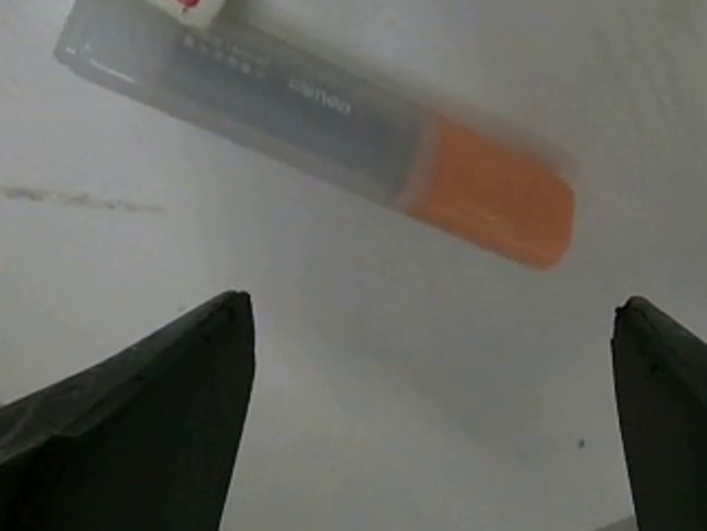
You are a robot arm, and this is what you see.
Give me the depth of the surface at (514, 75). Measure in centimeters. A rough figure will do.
19 centimeters
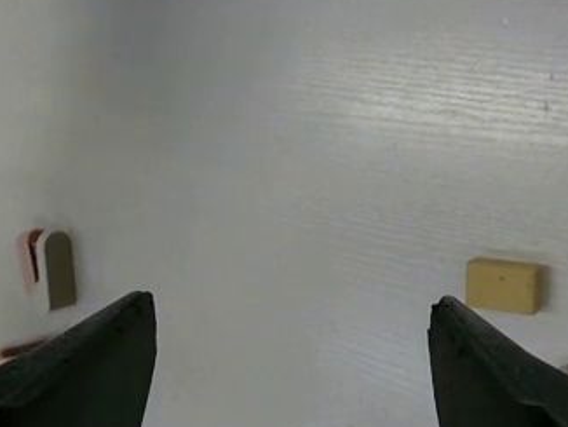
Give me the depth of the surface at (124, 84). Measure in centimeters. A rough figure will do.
47 centimeters
